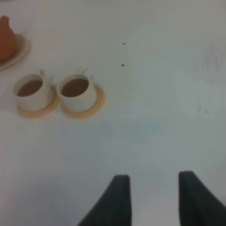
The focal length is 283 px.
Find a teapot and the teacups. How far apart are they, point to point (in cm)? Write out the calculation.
Teapot: at (0, 40), depth ≈ 52.5 cm
Teacups: at (33, 92), depth ≈ 45.6 cm
Offset across the image ≈ 13.2 cm
Depth offset = 52.5 - 45.6 = 6.9 cm
Total distance = sqrt(offset across the image^2 + depth offset^2) = sqrt(13.2^2 + 6.9^2) = 14.9 cm
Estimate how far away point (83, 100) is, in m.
0.422
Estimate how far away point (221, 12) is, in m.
0.554
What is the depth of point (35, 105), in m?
0.448
